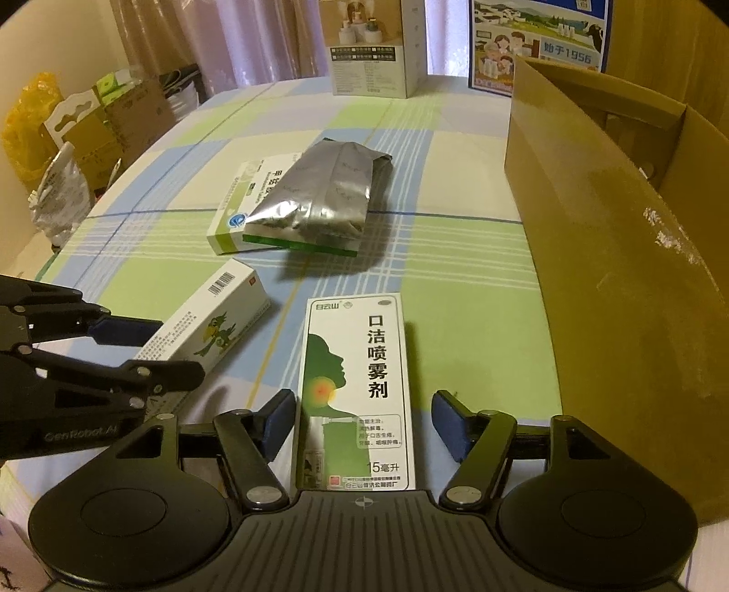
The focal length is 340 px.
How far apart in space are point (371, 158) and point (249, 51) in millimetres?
1425

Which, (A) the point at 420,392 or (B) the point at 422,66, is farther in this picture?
(B) the point at 422,66

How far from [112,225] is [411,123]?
419 mm

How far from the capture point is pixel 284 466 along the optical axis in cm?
15.2

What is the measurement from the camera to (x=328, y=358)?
0.154 metres

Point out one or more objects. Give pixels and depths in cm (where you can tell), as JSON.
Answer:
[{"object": "checked tablecloth", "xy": [455, 150], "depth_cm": 34.4}, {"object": "blue poster", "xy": [541, 36]}, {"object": "open cardboard box", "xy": [614, 254], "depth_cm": 11.3}, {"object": "green spray box", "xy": [358, 391], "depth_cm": 14.3}]

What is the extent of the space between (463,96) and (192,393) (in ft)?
1.789

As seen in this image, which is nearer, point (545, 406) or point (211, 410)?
point (545, 406)

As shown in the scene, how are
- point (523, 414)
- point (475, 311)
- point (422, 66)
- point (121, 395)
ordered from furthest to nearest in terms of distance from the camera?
point (422, 66)
point (475, 311)
point (523, 414)
point (121, 395)

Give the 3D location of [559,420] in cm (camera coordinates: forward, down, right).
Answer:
(8.1, 3.0, 5.5)

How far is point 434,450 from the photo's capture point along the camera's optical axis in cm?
17.0

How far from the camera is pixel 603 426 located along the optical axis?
0.381ft

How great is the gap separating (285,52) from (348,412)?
5.108ft

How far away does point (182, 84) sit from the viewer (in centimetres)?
108.5

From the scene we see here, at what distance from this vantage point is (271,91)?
21.90 inches

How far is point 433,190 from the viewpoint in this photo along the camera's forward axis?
0.303 m

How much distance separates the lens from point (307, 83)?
554 millimetres

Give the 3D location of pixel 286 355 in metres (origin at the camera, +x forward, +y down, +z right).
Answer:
(0.215, 0.027, -0.048)
